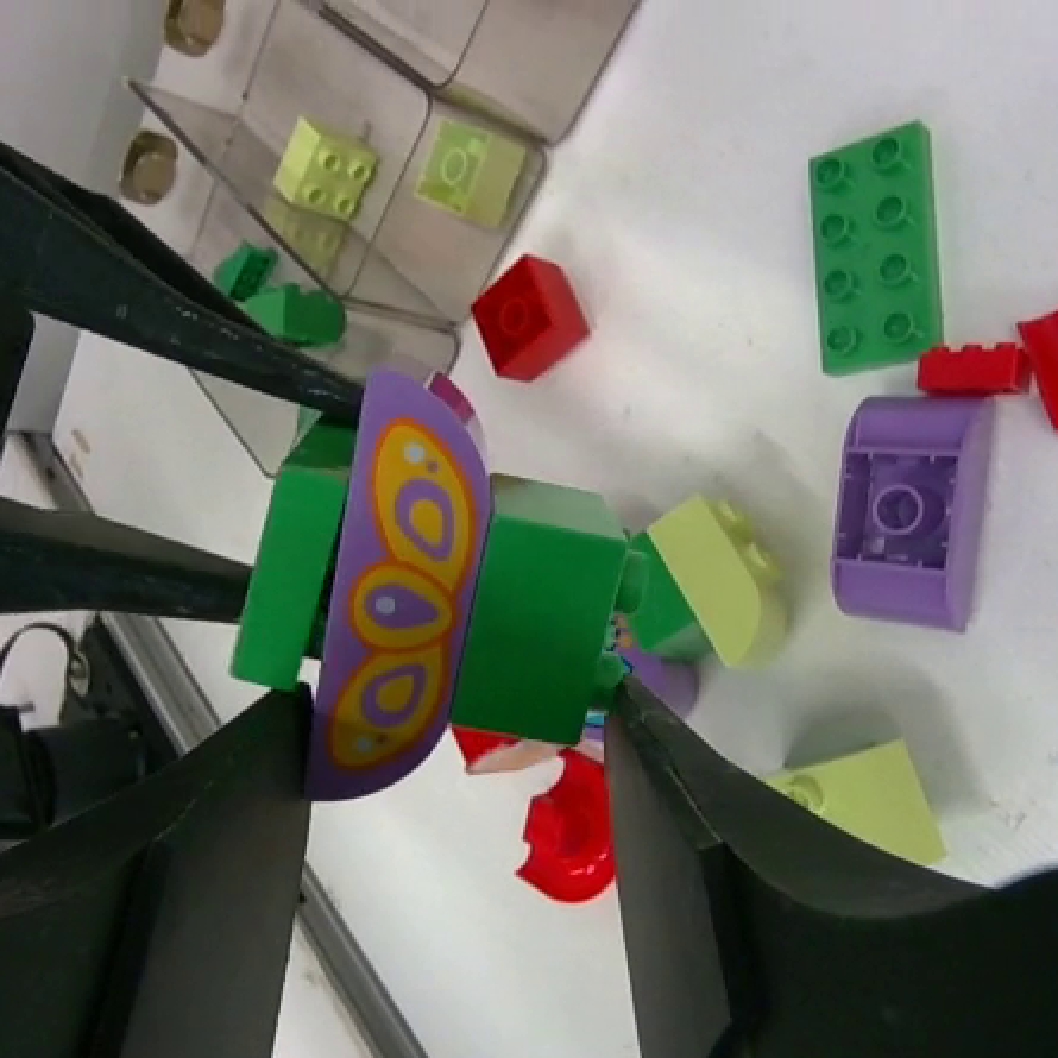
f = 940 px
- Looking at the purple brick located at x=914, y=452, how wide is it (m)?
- 0.034 m, roughly.
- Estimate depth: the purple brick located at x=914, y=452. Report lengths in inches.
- Around 9.4 in.
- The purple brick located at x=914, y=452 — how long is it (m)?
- Probably 0.058 m.
